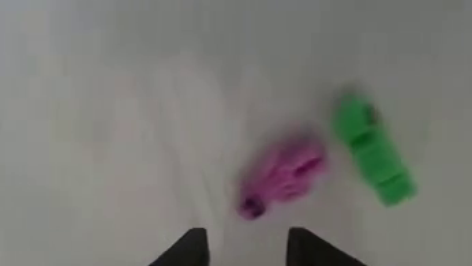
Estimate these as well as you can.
the pink trinket near (281, 175) overall length: 28mm
the pink trinket near (281, 175) distance to camera: 130mm
the green trinket near (374, 148) real width: 11mm
